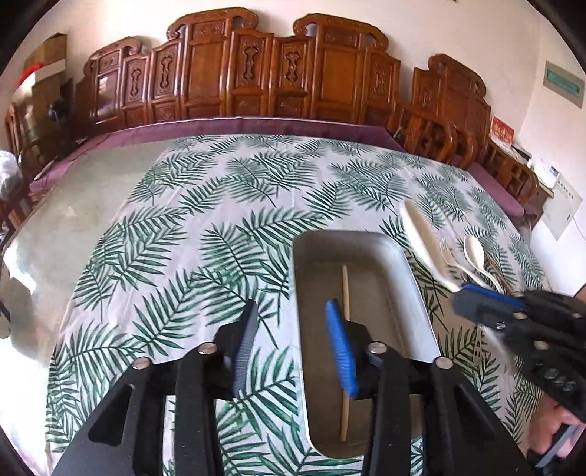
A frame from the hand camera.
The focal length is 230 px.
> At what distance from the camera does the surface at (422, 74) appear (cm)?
90.9 cm
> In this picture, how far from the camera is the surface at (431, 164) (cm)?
57.6 cm
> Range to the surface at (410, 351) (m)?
0.189 m
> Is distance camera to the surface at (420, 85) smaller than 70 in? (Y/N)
Y
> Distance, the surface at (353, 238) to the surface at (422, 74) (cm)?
135.8 cm
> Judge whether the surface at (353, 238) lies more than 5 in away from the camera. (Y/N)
Y
